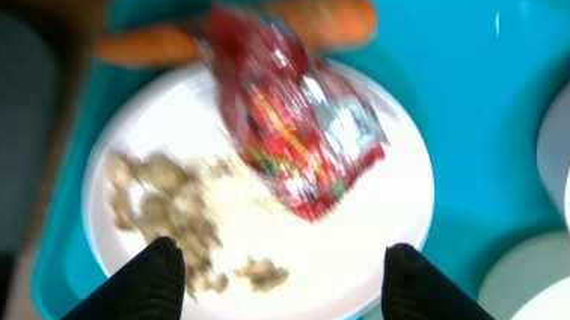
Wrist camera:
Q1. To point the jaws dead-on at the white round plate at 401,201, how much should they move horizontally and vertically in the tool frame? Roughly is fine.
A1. 3 inches right / 4 inches down

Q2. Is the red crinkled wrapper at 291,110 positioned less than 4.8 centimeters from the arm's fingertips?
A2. No

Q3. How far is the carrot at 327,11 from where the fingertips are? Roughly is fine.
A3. 6 inches

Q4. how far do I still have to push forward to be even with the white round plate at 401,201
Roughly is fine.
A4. 6 inches

